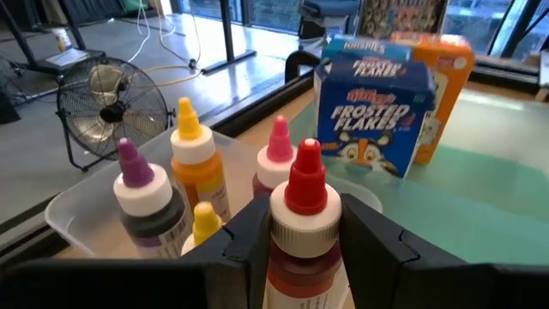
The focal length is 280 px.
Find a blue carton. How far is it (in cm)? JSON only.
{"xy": [374, 91], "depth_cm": 19.0}
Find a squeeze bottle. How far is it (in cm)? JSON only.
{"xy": [277, 154], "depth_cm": 15.7}
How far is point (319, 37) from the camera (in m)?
3.067
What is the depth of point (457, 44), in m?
0.239
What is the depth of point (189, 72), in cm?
265.0
